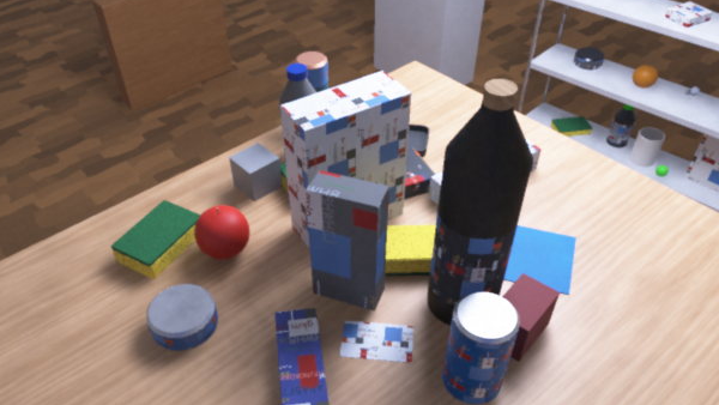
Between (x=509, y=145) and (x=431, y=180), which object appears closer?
(x=509, y=145)

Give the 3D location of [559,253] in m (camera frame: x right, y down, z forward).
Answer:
(0.271, 0.070, 0.861)

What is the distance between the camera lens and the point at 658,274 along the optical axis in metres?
0.835

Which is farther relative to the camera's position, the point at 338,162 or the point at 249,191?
the point at 249,191

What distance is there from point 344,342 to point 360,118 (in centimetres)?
27.5

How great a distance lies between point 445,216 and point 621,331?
281mm

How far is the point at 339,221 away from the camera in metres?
0.702

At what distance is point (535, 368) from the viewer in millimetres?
723

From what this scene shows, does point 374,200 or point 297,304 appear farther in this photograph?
point 297,304

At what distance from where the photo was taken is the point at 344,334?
2.479 ft

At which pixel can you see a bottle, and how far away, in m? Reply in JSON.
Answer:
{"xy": [478, 201], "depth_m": 0.631}

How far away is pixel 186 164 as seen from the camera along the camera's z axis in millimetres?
2383

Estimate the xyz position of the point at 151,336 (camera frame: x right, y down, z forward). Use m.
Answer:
(-0.261, 0.167, 0.752)

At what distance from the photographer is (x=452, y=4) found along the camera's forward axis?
2459 mm

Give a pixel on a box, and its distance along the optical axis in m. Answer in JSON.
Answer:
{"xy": [348, 237], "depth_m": 0.714}

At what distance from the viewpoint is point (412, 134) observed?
1.071m

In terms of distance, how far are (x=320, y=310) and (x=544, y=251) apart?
322 millimetres

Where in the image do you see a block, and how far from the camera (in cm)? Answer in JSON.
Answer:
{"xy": [255, 171], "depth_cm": 91.5}

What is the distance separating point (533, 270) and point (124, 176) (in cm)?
188.4

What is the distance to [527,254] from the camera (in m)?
0.859

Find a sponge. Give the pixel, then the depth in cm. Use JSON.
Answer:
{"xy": [156, 239], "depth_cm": 83.7}
